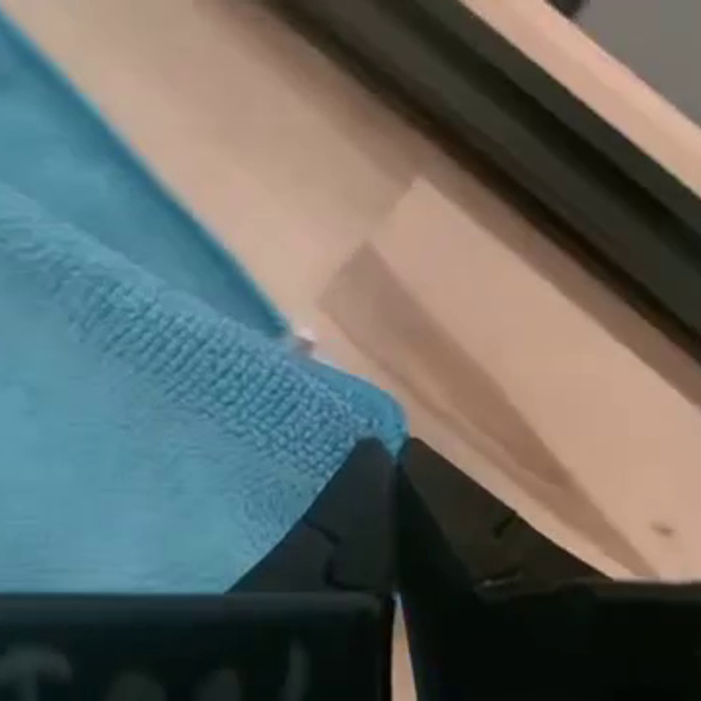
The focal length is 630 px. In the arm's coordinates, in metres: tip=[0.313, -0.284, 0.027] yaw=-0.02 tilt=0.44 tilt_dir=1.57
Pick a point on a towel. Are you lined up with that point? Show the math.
Towel: pixel (12, 409)
Spot straight below the gripper: (365, 446)
Gap right in the picture: about -0.079 m
Gap up in the picture: about 0.008 m
Picture right, in the arm's axes = (cos(yaw), sin(yaw)) = (cos(-0.02), sin(-0.02)) = (1.000, -0.020)
Picture up, in the arm's axes = (-sin(yaw), cos(yaw)) = (0.020, 1.000)
Move = gap right * picture right + gap up * picture up = -0.079 * (1.000, -0.020) + 0.008 * (0.020, 1.000) = (-0.079, 0.010) m
New position = tip + move = (0.313, -0.284) + (-0.079, 0.010) = (0.234, -0.274) m
Distance to move = sqrt((-0.079)^2 + 0.010^2) = 0.080 m
Lined up (within 0.02 m)? 0.080 >= 0.02, so no
